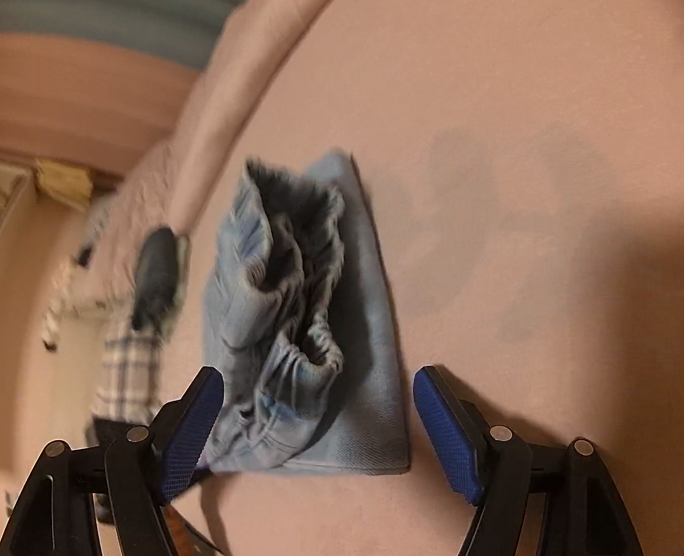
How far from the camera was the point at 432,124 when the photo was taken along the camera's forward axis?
161mm

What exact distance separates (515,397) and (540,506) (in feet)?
0.16

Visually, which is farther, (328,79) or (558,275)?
(328,79)

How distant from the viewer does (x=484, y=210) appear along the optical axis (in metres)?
0.13

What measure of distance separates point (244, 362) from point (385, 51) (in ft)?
0.83

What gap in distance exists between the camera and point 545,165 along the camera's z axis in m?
0.10

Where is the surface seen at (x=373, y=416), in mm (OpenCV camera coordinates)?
(17, 68, 145)

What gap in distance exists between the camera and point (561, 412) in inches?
3.33

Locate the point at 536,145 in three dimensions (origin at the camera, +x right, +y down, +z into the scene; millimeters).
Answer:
(84, -57, 108)

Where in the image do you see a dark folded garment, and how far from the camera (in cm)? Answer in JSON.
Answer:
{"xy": [156, 280], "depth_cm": 59.1}

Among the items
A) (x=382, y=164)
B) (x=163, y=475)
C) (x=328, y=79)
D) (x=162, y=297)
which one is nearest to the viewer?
(x=163, y=475)

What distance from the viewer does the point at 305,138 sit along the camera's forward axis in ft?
0.94

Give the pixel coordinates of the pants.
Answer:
[300,324]

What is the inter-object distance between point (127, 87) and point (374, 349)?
4.661 feet

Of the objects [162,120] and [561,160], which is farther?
[162,120]

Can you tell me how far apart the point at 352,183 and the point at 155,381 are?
0.82 meters

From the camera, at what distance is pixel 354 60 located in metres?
0.25

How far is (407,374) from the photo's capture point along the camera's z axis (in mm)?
144

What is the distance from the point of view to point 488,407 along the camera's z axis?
4.28 inches

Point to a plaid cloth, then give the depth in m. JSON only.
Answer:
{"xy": [127, 371], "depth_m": 0.695}
